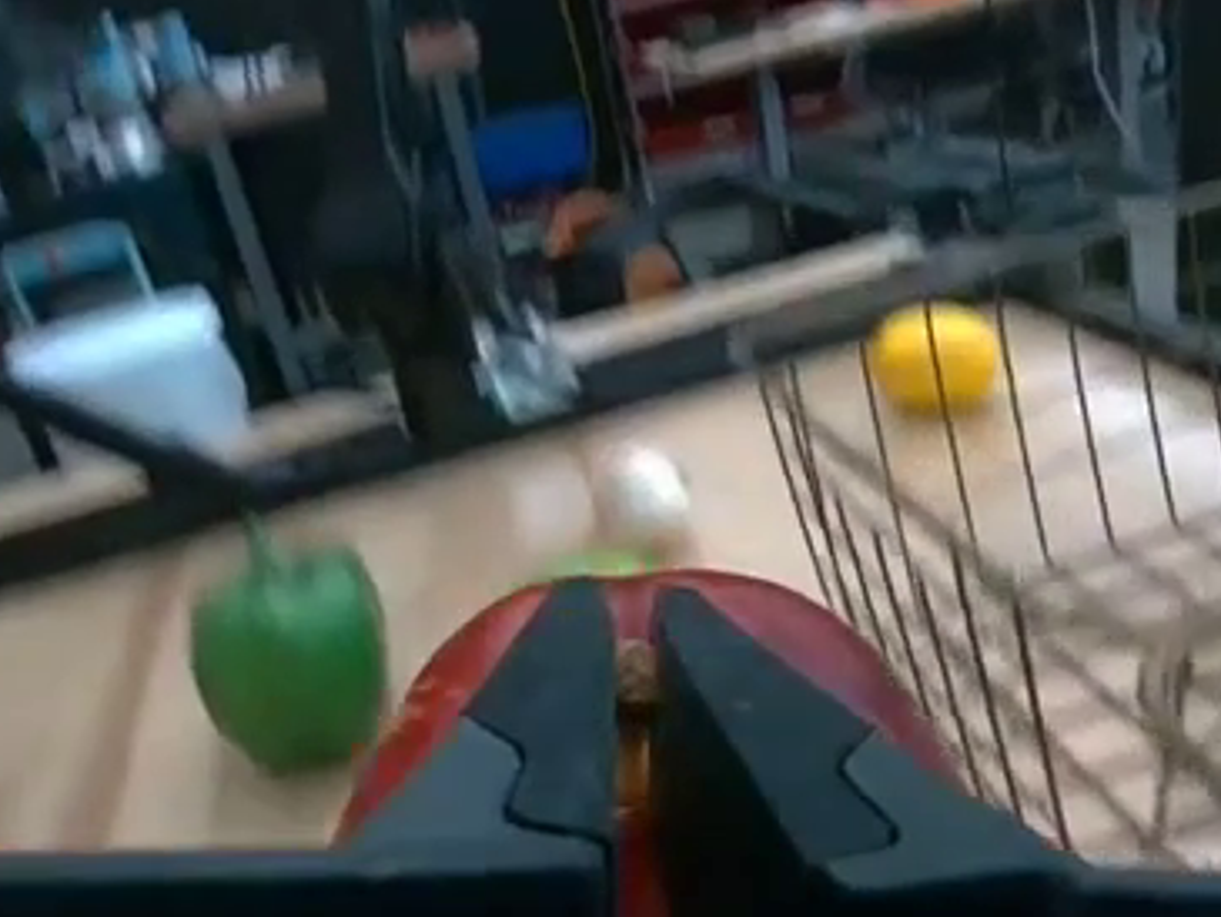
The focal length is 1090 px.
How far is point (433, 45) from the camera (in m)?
2.505
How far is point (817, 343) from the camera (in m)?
0.683
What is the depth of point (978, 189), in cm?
216.9
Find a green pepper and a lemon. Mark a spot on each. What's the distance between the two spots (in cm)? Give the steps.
Green pepper: pixel (289, 664), depth ~ 39.3 cm
Lemon: pixel (965, 353), depth ~ 55.8 cm
Offset across the image ~ 33.4 cm
Depth offset = 55.8 - 39.3 = 16.5 cm
Straight-line distance = sqrt(offset across the image**2 + depth offset**2) = sqrt(33.4**2 + 16.5**2) = 37.3 cm
